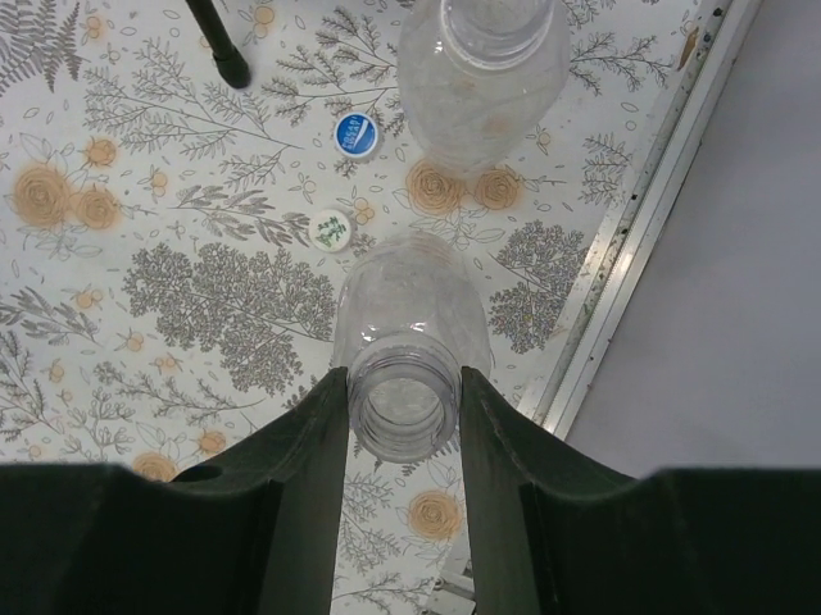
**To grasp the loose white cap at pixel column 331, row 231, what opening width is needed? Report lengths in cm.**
Maybe 2.9 centimetres.

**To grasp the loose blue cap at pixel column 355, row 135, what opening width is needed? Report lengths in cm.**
Maybe 2.7 centimetres.

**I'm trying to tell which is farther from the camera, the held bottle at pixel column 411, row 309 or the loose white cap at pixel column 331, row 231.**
My answer is the loose white cap.

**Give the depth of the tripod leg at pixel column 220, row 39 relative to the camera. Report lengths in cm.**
The tripod leg at pixel column 220, row 39 sits about 29.2 centimetres away.

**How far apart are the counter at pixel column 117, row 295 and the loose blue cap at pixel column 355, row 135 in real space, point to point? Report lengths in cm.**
Somewhere around 20.8 centimetres.

